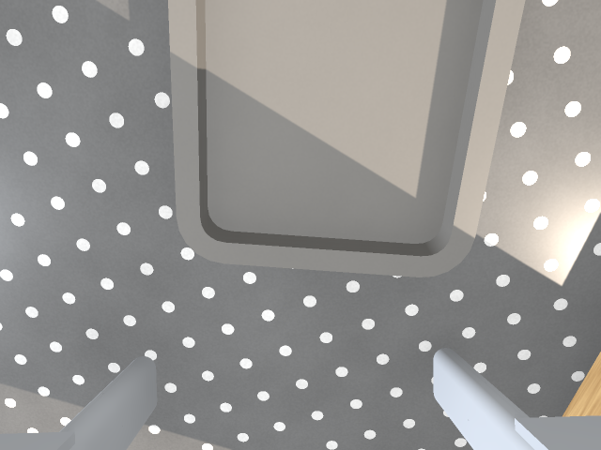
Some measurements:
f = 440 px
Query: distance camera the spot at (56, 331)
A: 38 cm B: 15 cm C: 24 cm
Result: B
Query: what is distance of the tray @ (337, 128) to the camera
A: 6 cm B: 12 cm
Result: B
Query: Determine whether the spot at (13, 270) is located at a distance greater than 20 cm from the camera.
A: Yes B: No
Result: B
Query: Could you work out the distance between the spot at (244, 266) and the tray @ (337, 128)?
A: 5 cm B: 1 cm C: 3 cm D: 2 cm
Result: A
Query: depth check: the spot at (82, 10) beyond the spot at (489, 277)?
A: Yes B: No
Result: B
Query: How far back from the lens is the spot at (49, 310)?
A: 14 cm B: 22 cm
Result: A
